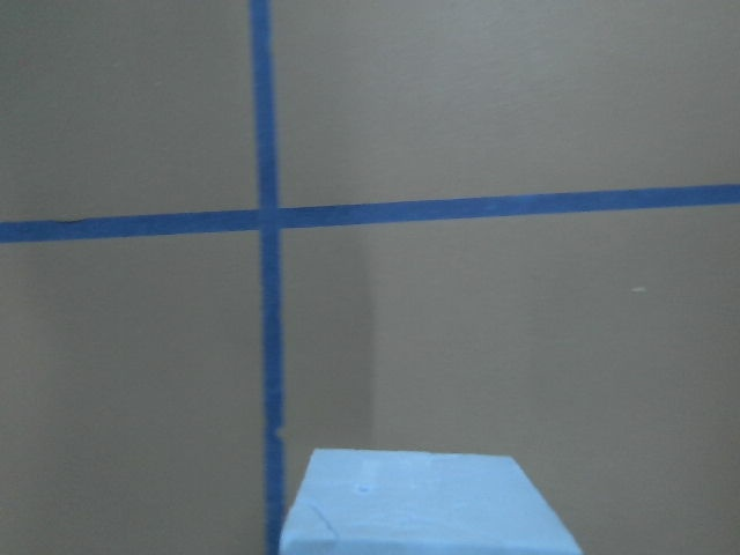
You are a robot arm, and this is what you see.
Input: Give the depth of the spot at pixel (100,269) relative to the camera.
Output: 25.5 cm
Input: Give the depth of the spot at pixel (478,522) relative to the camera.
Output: 12.3 cm
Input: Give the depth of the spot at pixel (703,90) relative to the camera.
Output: 26.7 cm
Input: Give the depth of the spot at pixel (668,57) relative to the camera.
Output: 26.7 cm
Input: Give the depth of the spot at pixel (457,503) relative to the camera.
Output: 13.1 cm
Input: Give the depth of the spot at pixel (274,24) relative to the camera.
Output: 26.1 cm
